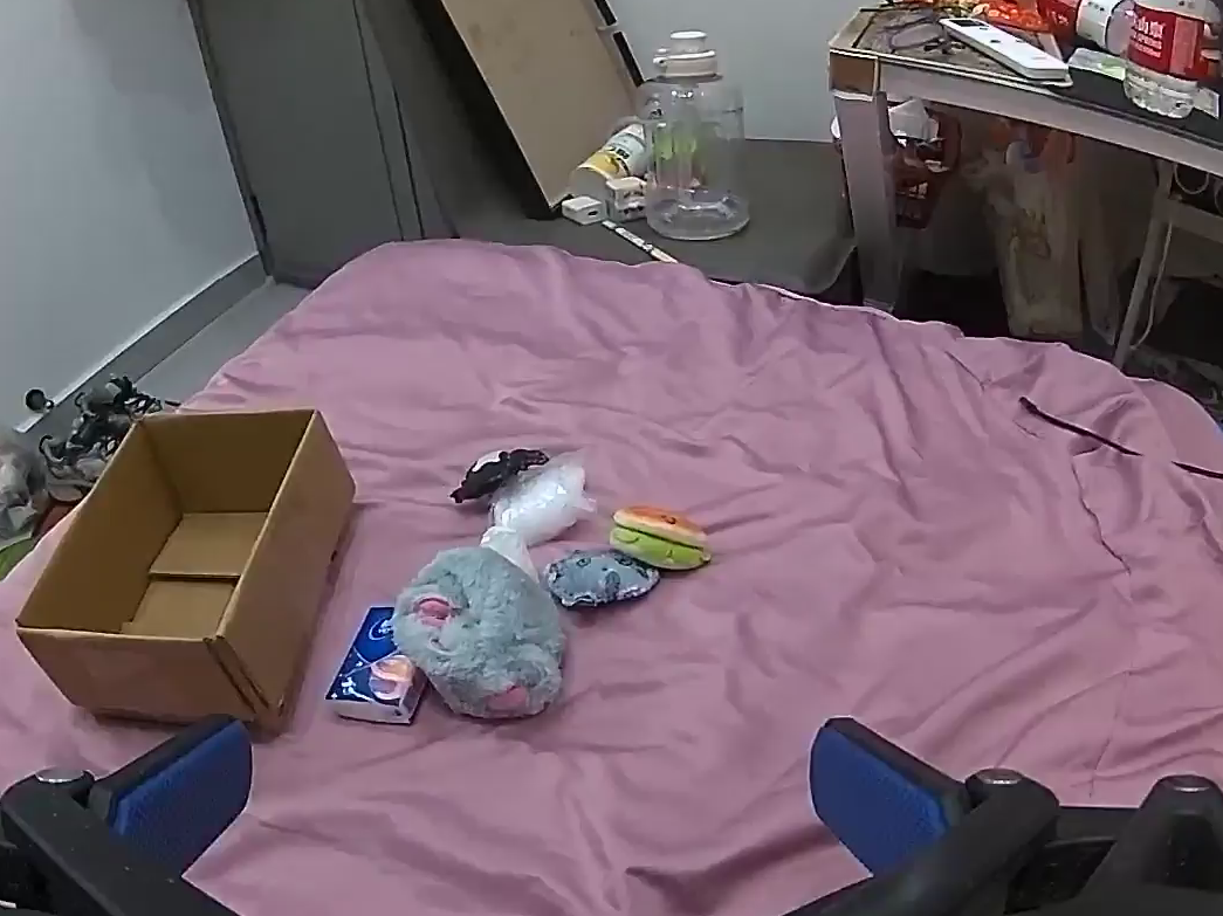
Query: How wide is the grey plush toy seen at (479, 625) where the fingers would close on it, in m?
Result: Roughly 0.105 m.
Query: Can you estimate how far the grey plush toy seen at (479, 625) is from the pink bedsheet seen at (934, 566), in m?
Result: Roughly 0.291 m.
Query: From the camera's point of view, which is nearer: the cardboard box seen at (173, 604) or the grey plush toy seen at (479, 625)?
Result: The grey plush toy.
